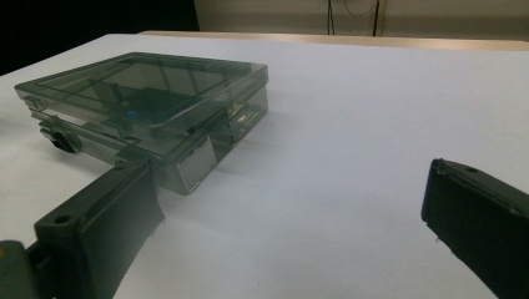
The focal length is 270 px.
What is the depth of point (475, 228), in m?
0.070
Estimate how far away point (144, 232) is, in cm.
8.3
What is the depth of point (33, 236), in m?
0.188
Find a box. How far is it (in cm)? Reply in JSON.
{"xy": [202, 105], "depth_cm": 19.0}
